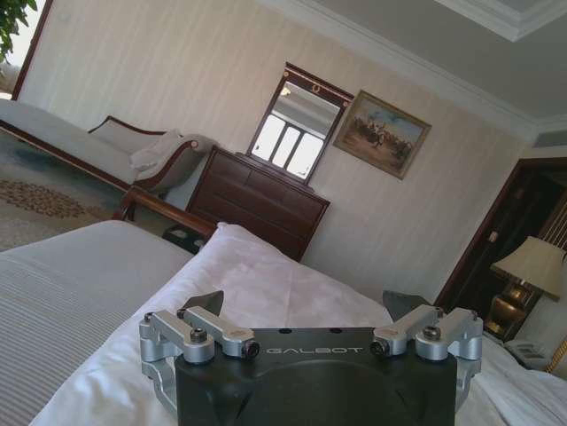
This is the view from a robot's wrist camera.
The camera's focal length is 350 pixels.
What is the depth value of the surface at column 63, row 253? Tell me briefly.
It's about 3.6 feet away.

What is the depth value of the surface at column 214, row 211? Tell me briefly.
It's about 10.4 feet away.

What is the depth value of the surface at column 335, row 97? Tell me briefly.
It's about 11.2 feet away.

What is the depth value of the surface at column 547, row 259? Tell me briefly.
It's about 7.4 feet away.

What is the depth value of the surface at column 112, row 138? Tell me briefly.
It's about 11.3 feet away.

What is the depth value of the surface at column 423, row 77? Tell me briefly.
It's about 11.2 feet away.

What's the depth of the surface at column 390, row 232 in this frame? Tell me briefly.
Around 12.0 feet.

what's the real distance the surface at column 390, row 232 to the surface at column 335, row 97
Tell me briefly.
Looks like 4.9 feet.

